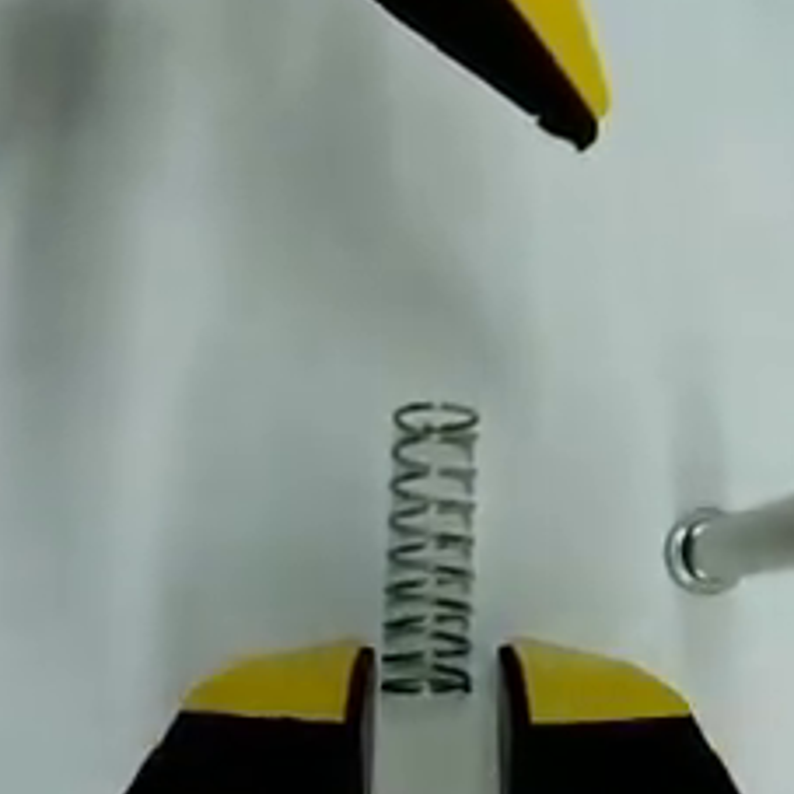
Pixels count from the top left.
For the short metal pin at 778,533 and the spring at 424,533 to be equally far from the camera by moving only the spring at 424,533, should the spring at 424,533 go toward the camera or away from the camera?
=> Toward the camera
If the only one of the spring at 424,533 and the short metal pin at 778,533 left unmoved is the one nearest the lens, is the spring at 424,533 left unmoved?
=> No
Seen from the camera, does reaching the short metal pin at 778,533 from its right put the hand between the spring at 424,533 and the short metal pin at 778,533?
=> No
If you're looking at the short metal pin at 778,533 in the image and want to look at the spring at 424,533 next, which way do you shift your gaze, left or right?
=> Left
